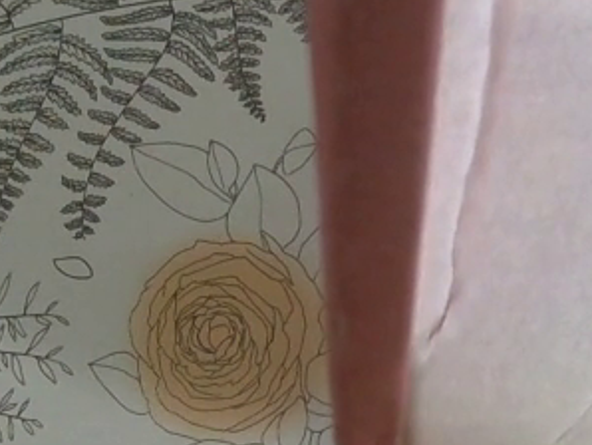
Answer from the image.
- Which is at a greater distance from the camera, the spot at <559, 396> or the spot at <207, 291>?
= spot at <207, 291>
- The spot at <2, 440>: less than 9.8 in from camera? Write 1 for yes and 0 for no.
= 1
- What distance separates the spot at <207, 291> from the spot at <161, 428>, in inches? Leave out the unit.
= 1.1
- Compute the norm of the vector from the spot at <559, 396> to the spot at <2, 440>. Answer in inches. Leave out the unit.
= 4.5
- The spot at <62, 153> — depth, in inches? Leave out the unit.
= 6.8
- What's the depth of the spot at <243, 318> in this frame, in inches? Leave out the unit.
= 6.1
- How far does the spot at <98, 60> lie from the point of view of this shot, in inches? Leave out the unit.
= 6.9
